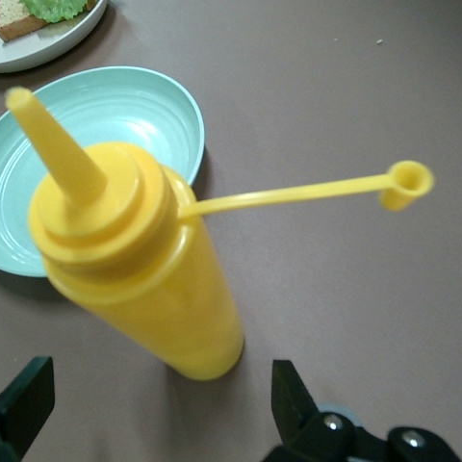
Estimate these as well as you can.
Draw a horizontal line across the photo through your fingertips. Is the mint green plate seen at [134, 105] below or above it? In the photo, the mint green plate seen at [134, 105] is above the fingertips.
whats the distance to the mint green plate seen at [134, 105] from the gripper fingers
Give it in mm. About 237 mm straight-line.
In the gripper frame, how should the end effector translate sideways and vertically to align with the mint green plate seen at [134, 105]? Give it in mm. Move the gripper 37 mm to the left and 151 mm up.
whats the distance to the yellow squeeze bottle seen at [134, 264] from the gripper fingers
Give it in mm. About 91 mm straight-line.
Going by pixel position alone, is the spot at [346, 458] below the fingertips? Yes.
